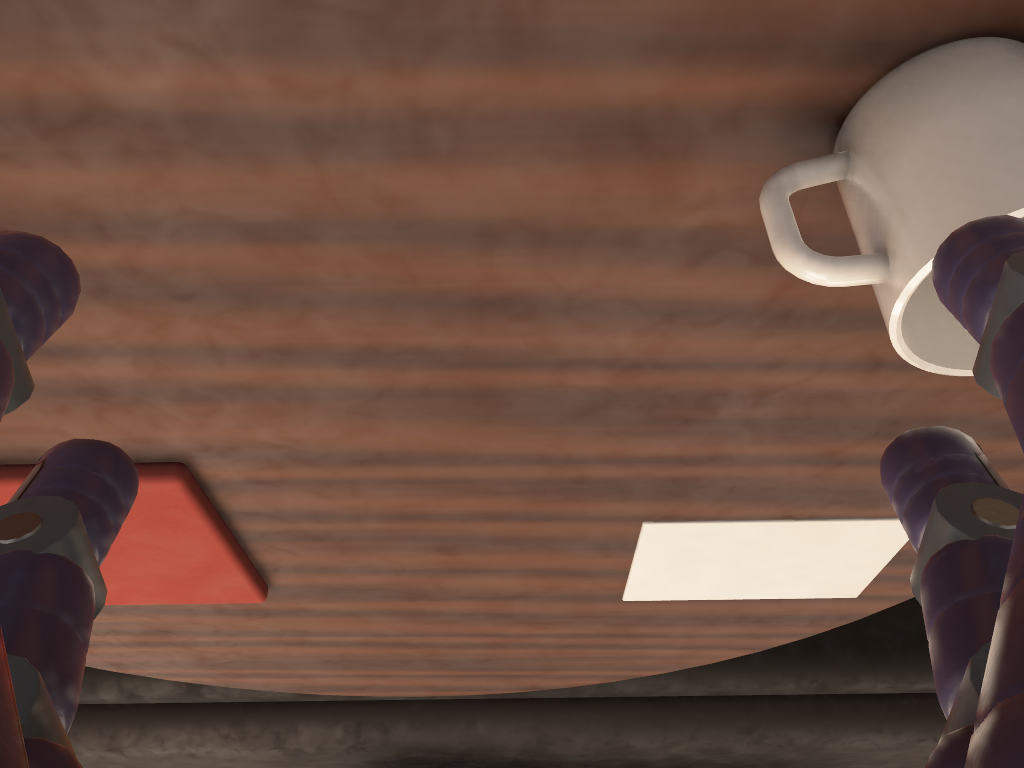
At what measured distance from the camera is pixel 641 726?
1102 millimetres

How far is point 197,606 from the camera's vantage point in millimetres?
733

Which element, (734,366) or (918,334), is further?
(734,366)

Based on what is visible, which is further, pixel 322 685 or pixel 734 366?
pixel 322 685

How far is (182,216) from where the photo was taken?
0.353m

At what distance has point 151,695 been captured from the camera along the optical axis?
43.18 inches

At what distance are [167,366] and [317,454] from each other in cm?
11.6

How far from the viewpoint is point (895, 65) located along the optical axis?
0.297 metres

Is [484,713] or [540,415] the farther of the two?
[484,713]

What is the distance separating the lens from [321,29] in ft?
0.930

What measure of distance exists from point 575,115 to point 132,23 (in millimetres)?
168

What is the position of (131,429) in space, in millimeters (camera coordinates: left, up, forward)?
(241, -29, 492)

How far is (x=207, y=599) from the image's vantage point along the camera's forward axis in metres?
0.677

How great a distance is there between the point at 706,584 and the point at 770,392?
0.951ft

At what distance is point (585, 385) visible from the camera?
45.9 centimetres

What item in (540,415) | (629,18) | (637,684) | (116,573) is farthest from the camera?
(637,684)

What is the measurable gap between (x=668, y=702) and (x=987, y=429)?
2.442ft

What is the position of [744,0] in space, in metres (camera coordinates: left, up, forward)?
(-0.083, 0.137, 0.276)

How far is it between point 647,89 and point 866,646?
1.027 m

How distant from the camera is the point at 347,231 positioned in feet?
1.186

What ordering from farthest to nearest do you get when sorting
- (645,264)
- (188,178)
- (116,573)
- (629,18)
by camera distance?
(116,573), (645,264), (188,178), (629,18)

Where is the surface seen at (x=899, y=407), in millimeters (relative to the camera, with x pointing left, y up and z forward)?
(-240, -15, 481)

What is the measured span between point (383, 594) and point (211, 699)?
0.560m
